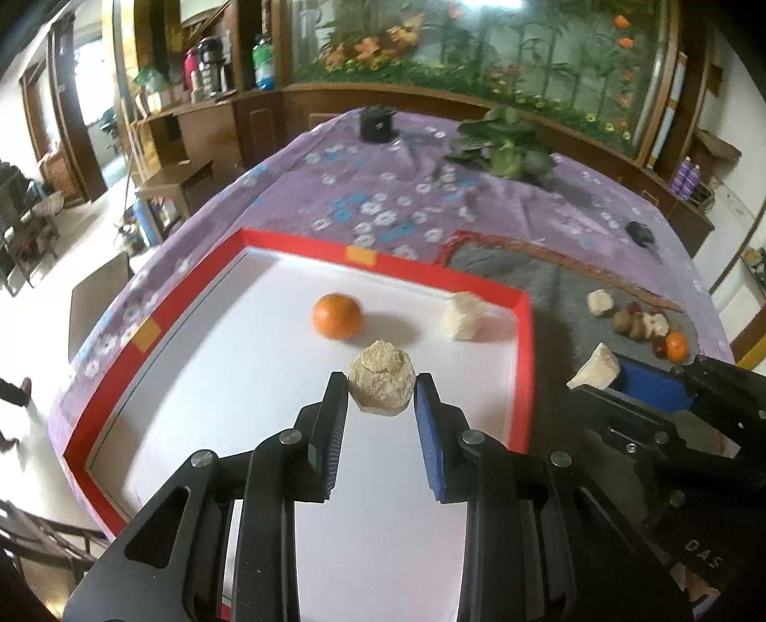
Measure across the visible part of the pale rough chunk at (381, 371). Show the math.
Physical size ≈ 3.1 cm
Opposite edges: (375, 414), (387, 341)
Size in the image = sqrt((387 - 375)^2 + (414 - 341)^2) = 74 px
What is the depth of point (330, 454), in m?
0.074
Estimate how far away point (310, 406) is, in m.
0.094
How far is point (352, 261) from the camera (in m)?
0.237
